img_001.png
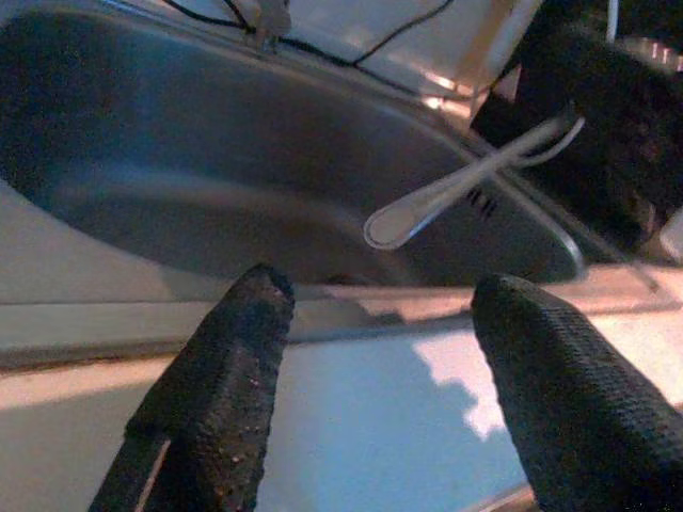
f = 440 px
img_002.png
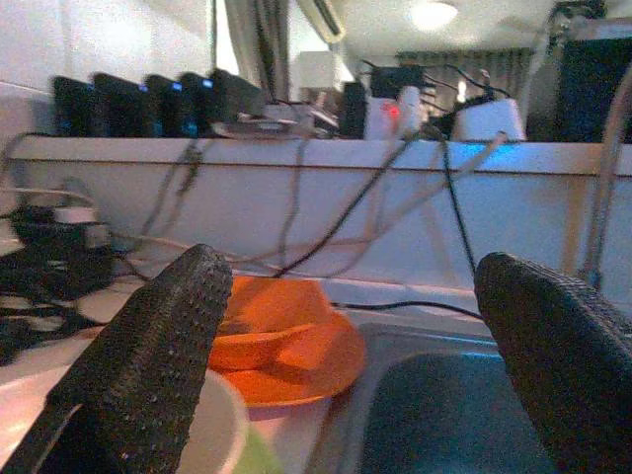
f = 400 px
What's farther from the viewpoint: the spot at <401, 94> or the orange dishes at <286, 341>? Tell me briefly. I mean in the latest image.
It would be the spot at <401, 94>.

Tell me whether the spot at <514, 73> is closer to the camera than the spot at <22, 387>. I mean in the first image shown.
no

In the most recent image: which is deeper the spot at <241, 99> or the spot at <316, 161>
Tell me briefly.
The spot at <241, 99> is more distant.

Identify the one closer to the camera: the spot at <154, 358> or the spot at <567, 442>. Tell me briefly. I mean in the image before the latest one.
The spot at <567, 442> sits closer.

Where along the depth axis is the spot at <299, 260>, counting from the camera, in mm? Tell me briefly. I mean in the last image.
Around 508 mm.

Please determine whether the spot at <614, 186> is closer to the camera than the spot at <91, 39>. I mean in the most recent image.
yes

